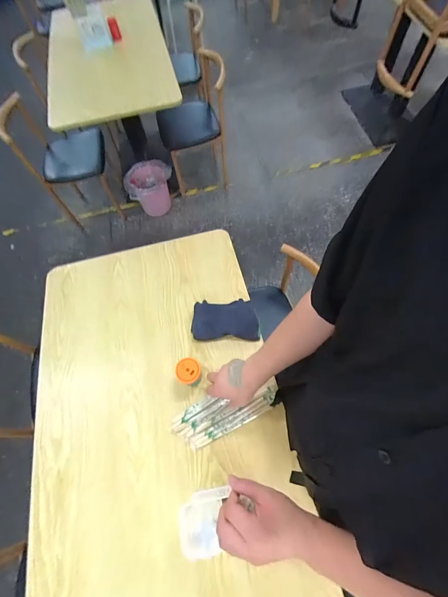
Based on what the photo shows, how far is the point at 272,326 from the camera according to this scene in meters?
1.086

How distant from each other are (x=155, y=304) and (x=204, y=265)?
193 mm

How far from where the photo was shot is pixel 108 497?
1.984ft

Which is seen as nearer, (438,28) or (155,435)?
(155,435)

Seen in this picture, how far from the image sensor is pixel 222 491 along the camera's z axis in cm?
59.6

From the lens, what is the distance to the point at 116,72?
115.6cm

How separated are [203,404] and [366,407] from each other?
0.473 m

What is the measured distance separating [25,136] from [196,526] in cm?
168.9

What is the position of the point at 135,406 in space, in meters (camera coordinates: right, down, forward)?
(-0.213, 0.262, 0.694)

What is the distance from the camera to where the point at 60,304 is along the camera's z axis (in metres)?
0.808

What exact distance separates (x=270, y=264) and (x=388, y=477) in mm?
1433

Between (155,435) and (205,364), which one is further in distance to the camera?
(205,364)

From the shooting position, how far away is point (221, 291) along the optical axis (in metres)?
0.842

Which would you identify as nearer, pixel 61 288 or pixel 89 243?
pixel 61 288

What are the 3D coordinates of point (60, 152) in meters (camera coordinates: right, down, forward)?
(-0.862, -0.773, 1.517)

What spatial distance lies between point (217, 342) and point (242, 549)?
43.3cm

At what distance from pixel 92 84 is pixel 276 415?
52.76 inches

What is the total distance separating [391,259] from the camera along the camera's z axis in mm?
253

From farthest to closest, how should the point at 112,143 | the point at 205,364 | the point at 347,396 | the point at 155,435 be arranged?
the point at 112,143 → the point at 205,364 → the point at 155,435 → the point at 347,396

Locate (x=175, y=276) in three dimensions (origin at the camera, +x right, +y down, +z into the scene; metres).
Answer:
(-0.148, -0.067, 0.880)

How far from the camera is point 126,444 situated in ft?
2.147

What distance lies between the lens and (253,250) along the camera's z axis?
1.678 m

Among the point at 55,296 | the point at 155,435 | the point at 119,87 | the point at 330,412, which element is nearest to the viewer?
the point at 330,412
